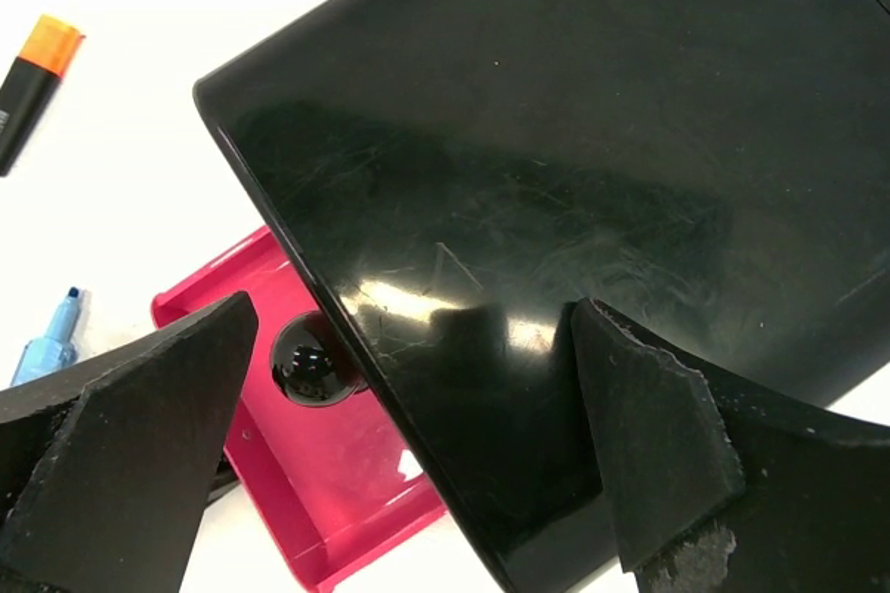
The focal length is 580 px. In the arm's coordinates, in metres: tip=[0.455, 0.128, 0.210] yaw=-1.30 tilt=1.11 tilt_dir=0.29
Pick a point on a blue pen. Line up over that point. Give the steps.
Blue pen: pixel (49, 342)
Spot straight below the gripper: (413, 313)
Offset right in the picture ≈ -0.224 m
Offset up in the picture ≈ 0.002 m
Picture right, in the arm's axes = (cos(yaw), sin(yaw)) = (cos(-1.30), sin(-1.30)) = (0.267, -0.964)
Picture up, in the arm's axes = (-sin(yaw), cos(yaw)) = (0.964, 0.267)
Move = offset right × picture right + offset up × picture up = -0.224 × (0.267, -0.964) + 0.002 × (0.964, 0.267) = (-0.058, 0.216) m
Goal = tip + move = (0.455, 0.128) + (-0.058, 0.216) = (0.397, 0.344) m
Length of the move = √((-0.058)² + 0.216²) = 0.224 m
Already lined up (within 0.02 m)? 0.224 ≥ 0.02, so no
